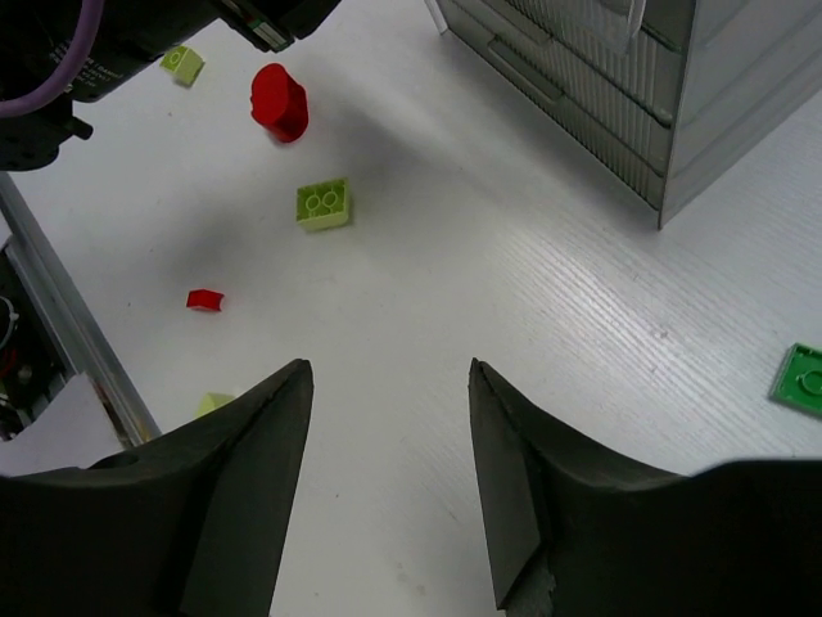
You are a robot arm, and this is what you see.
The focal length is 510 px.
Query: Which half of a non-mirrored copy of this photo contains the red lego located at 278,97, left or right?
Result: left
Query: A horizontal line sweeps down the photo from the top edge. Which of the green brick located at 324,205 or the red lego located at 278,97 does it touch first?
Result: the red lego
